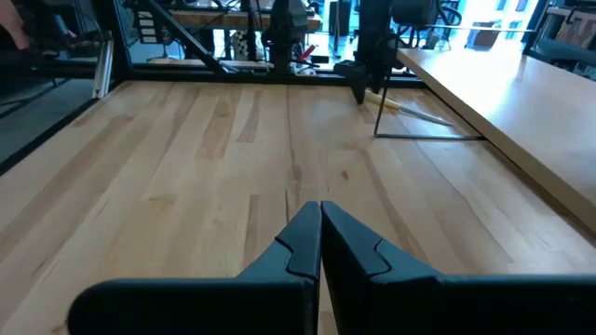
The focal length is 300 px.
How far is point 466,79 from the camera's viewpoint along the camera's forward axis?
332 mm

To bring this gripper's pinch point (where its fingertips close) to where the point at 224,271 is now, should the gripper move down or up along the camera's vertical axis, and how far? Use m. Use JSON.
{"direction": "down", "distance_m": 0.080}

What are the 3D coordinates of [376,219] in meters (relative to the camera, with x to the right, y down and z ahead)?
(0.094, 0.062, 0.352)

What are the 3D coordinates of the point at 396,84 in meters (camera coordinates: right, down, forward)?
(0.244, -0.198, 0.737)

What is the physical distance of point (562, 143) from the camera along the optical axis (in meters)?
0.214

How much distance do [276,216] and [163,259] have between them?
123mm

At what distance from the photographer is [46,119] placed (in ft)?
1.689

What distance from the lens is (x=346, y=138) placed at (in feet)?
1.684

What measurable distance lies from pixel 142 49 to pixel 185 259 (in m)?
0.644

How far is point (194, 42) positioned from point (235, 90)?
0.447 ft

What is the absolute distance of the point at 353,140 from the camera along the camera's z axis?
1.667 ft

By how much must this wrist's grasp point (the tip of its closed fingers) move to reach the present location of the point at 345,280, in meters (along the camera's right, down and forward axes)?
(0.002, 0.011, -0.032)

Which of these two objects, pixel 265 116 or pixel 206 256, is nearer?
pixel 206 256

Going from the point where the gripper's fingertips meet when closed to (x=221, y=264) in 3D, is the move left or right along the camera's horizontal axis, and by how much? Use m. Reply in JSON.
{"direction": "left", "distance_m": 0.081}

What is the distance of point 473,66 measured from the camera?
0.378m

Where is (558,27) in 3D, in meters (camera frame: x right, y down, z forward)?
(2.648, -1.395, 3.041)

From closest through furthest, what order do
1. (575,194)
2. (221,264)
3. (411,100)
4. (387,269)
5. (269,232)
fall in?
(387,269), (575,194), (221,264), (269,232), (411,100)

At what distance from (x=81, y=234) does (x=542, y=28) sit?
4.342 meters

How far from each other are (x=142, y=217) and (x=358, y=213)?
0.246m

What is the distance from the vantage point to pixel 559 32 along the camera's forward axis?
9.955 ft

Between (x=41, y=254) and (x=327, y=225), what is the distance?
0.328 m

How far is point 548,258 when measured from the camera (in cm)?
31.4

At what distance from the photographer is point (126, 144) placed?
0.461m

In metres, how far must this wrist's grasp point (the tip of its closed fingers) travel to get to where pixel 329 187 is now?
0.292

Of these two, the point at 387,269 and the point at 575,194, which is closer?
the point at 387,269

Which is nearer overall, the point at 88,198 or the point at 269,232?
the point at 269,232

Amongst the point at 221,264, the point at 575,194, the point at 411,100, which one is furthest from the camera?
the point at 411,100
